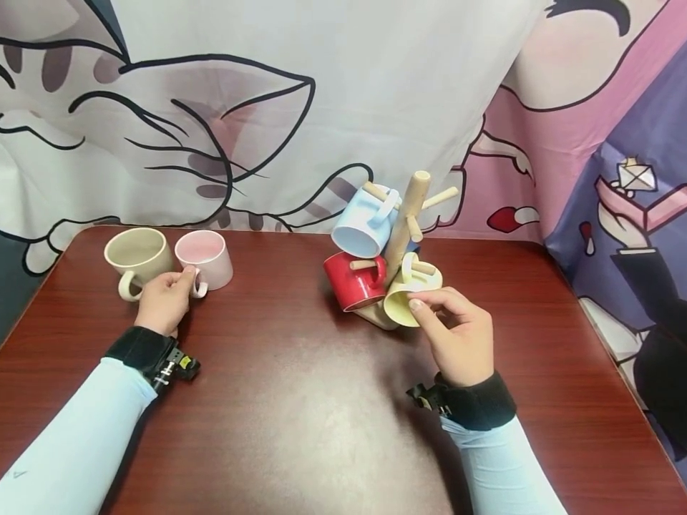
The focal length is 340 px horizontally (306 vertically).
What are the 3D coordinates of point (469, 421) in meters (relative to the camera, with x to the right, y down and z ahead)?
(0.134, 0.195, 0.367)

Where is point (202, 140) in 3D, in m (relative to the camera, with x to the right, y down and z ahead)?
(-0.223, -0.206, 0.535)

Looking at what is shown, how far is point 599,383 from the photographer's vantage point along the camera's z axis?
0.59 metres

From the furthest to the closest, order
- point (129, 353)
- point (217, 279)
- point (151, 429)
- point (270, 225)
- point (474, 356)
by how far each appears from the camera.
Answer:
point (270, 225), point (217, 279), point (151, 429), point (129, 353), point (474, 356)

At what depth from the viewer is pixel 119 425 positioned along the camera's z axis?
0.39 m

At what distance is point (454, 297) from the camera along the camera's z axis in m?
0.40

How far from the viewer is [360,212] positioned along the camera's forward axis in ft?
1.54

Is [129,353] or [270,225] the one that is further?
[270,225]

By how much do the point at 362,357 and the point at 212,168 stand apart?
1.440 ft

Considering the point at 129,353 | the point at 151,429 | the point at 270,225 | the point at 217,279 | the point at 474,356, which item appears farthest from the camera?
the point at 270,225

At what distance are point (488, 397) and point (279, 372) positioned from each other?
0.31 meters

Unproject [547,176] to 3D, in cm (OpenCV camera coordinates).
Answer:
(33.9, -14.9, 57.7)

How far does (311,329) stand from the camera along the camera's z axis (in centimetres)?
58.8

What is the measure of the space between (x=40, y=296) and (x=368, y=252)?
56.5 centimetres

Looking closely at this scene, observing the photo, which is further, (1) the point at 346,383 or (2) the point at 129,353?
(1) the point at 346,383

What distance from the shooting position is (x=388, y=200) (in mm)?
449

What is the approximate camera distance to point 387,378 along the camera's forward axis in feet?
1.78

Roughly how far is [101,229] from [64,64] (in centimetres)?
35.8

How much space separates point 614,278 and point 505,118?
0.36 m

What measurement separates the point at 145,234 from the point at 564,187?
70.6 cm

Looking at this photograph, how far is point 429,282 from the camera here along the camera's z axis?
0.54 metres

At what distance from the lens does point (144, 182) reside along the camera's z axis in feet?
2.00

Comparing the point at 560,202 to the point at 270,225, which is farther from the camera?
the point at 270,225
